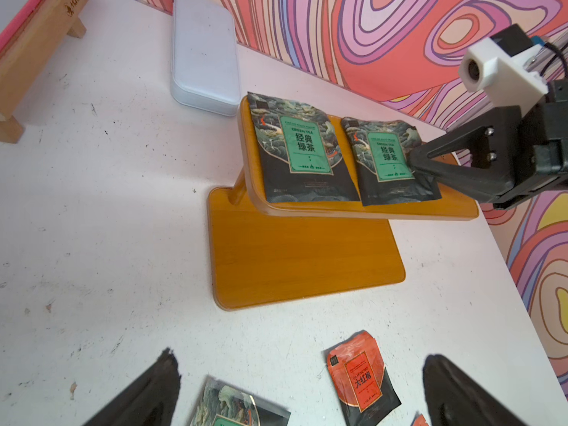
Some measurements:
The wooden stand at (8, 94), relative to the gripper: left side or right side?
[A] left
[B] right
Answer:
A
From the tips of the fingers, how far forward along the approach axis is the wooden stand at (8, 94)?
[A] 1.4 inches
[B] 6.3 inches
[C] 3.0 inches
[D] 13.4 inches
Answer:
B
